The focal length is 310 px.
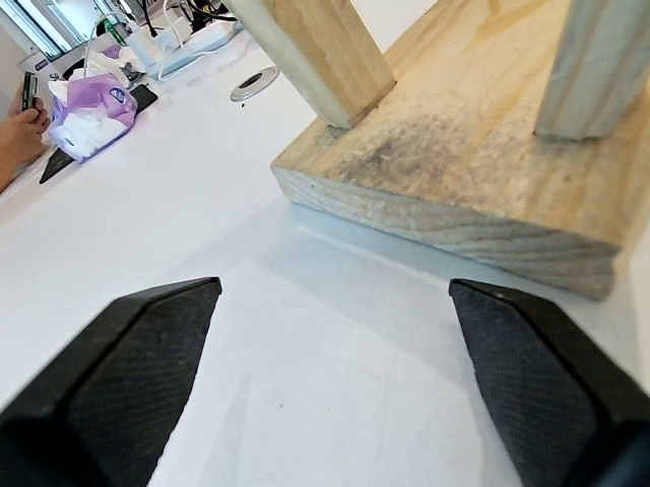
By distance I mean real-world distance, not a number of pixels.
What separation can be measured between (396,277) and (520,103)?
0.080m

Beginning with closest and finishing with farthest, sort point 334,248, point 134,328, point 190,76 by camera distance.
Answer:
point 134,328 → point 334,248 → point 190,76

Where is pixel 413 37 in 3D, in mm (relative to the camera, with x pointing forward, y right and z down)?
(192, 52, -142)

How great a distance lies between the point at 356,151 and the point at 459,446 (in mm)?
119

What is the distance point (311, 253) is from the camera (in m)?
0.145

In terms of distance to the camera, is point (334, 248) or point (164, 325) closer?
point (164, 325)

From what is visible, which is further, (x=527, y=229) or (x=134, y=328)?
(x=527, y=229)

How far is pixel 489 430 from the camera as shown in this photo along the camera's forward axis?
80 mm

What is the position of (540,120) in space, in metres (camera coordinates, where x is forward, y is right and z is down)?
(0.100, 0.068, -0.047)

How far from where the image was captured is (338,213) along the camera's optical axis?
0.498ft

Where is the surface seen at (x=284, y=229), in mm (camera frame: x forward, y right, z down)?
(163, -24, -19)

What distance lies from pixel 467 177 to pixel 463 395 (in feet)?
0.230

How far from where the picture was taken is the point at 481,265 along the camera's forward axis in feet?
0.361

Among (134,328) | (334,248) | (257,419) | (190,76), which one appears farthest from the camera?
(190,76)

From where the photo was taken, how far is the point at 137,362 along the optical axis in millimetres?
61

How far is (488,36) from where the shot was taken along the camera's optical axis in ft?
0.513

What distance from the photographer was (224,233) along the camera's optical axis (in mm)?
181

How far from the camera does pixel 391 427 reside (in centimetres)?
8.8

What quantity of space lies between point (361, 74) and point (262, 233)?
0.309 feet

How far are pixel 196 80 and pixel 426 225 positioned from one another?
0.503 metres

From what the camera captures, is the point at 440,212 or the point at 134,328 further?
the point at 440,212

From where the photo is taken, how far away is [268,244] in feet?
0.530

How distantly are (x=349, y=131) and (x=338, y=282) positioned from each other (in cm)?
8.1
